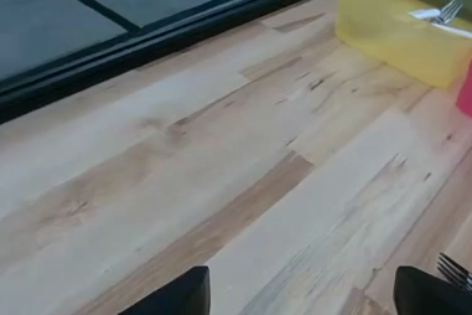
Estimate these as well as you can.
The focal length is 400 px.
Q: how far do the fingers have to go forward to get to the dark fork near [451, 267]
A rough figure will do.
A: Roughly 189 mm
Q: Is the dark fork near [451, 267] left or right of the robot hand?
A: Right
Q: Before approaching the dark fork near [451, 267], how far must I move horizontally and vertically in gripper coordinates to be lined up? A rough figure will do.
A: 136 mm to the right, 92 mm down
